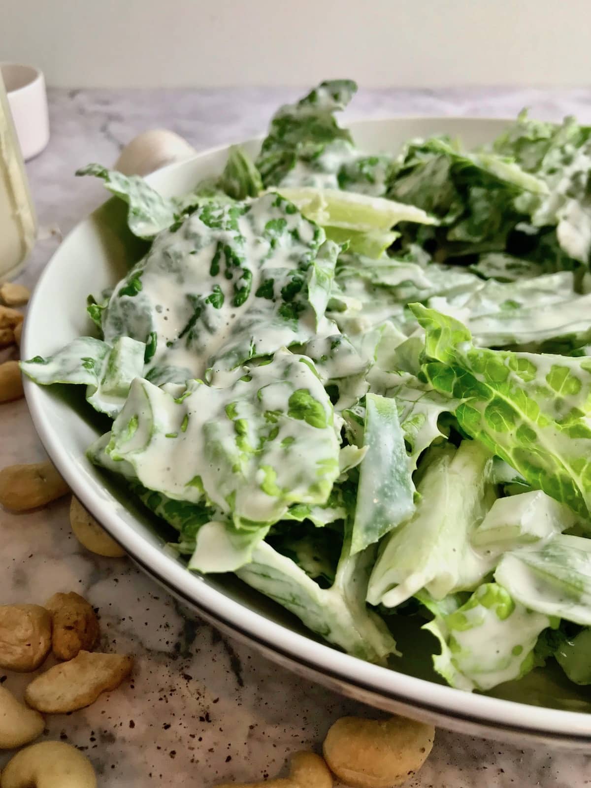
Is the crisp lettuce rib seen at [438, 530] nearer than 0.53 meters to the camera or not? Yep.
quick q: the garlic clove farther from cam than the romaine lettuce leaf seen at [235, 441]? Yep.
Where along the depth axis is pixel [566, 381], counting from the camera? Around 0.280 meters.
